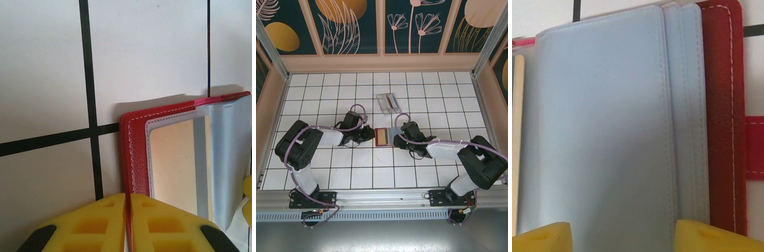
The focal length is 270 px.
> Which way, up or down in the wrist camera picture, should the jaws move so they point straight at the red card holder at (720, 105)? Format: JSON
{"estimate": "up"}
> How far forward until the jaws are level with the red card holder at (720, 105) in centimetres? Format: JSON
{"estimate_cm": 2.0}
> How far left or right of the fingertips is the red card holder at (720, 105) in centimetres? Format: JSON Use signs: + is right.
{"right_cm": 3.3}
